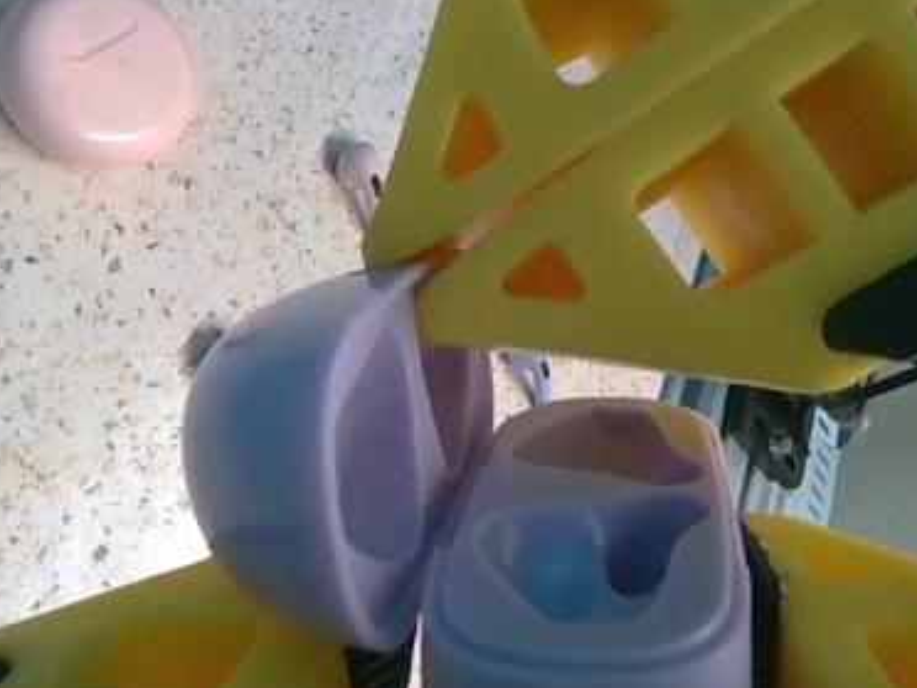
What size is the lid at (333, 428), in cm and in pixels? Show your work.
Real size ≈ 2.5 cm
Edge pixels: (264, 601), (398, 269)
Size in pixels = √((398 - 264)² + (601 - 269)²) = 358 px
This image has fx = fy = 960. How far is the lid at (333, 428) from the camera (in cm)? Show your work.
Depth = focal length × real size / size in pixels = 960 × 2.5 / 358 = 6.7 cm
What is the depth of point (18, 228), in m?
0.231
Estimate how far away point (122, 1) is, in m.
0.240
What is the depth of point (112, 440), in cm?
23.9
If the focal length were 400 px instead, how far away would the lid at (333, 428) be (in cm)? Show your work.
Depth = focal length × real size / size in pixels = 400 × 2.5 / 358 = 2.8 cm
